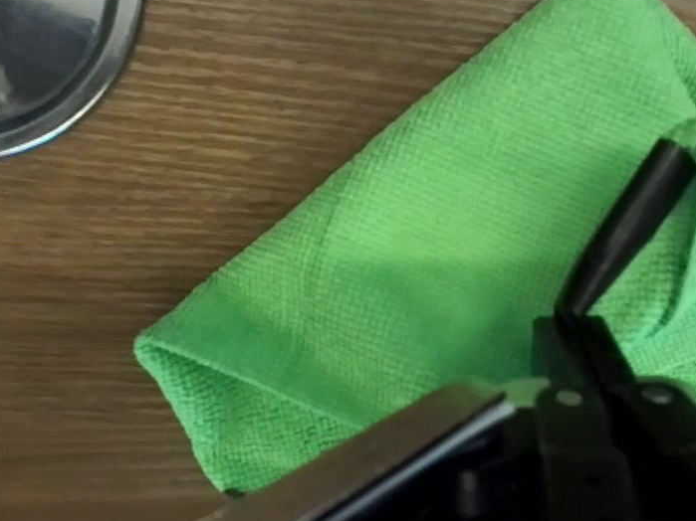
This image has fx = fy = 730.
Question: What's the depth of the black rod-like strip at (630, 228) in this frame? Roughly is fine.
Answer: About 0.17 m.

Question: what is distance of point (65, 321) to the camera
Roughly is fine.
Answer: About 0.23 m.

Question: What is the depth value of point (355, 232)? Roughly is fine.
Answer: About 0.21 m.

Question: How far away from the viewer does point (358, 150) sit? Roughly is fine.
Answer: About 0.22 m.

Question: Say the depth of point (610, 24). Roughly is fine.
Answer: About 0.20 m.

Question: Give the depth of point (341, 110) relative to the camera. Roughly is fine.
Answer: About 0.22 m.

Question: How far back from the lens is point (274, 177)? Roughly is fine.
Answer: About 0.22 m.

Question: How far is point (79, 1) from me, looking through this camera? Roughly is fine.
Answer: About 0.21 m.

